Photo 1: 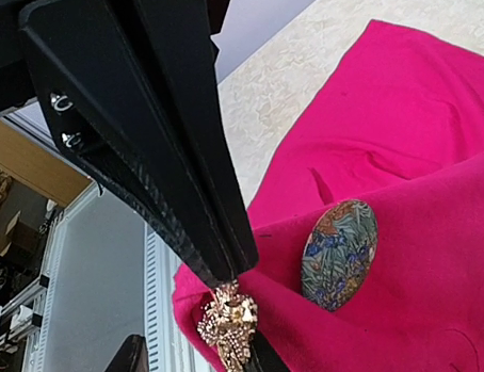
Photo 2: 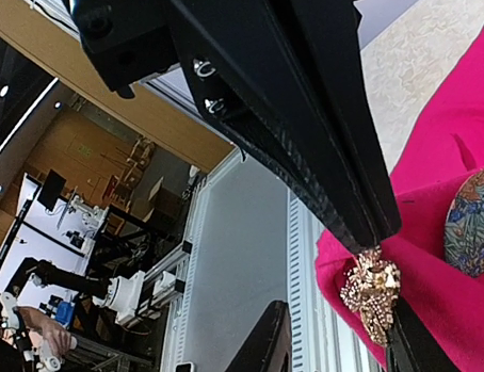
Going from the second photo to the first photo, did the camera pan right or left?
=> right
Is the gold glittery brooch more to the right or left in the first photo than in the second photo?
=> left
